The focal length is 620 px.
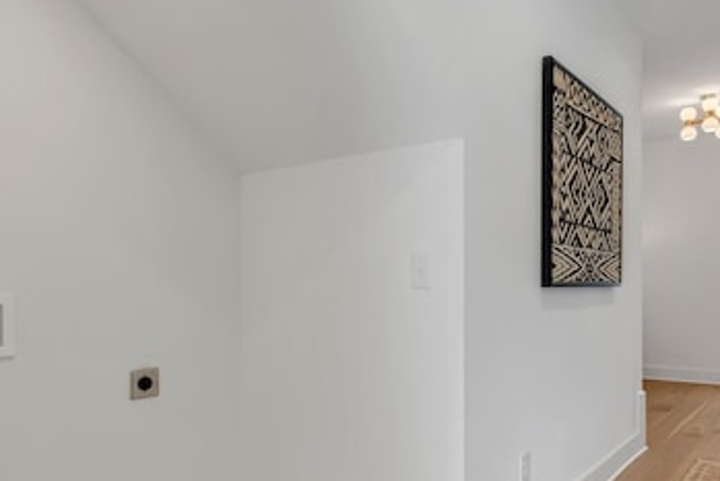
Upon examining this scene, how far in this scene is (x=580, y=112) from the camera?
2.65 meters

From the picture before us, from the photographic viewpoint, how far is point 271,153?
250 cm

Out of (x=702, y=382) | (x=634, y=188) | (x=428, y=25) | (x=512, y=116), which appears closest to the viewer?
(x=428, y=25)

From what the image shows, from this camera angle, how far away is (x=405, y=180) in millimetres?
2107

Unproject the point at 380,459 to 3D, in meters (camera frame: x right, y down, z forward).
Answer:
(0.08, 0.77, 2.12)

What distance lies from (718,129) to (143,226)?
4.01 meters

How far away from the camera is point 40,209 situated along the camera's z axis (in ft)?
6.99

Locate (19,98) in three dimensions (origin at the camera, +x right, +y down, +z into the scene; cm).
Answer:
(-105, -44, 210)

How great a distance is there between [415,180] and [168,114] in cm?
103

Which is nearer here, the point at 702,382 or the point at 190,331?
the point at 190,331

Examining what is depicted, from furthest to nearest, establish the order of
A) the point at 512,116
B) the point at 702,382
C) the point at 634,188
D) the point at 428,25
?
the point at 702,382
the point at 634,188
the point at 512,116
the point at 428,25

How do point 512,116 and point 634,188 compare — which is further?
point 634,188

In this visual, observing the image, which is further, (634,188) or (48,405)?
(634,188)

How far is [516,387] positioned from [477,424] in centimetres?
30

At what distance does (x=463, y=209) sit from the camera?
76.2 inches

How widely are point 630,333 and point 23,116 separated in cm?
300

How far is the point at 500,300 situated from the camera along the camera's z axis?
2100mm

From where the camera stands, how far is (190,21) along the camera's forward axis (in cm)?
209

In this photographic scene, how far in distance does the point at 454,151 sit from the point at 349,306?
0.69 meters

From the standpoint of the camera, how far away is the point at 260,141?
2.46 metres

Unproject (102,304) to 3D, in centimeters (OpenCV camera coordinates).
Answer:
(-89, 23, 226)

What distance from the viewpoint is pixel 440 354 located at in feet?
6.46

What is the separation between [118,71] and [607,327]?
2436 mm
